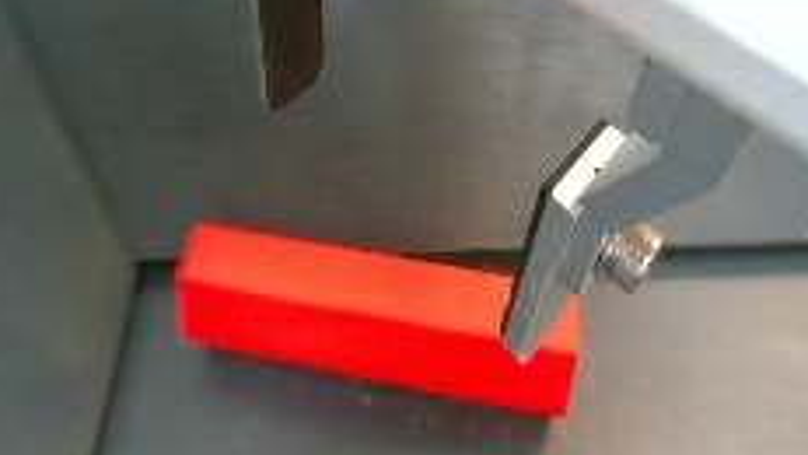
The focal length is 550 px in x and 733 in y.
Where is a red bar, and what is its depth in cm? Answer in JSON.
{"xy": [358, 313], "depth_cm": 20.0}
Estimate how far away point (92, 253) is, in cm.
23.3
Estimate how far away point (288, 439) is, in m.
0.22
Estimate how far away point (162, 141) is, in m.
0.24
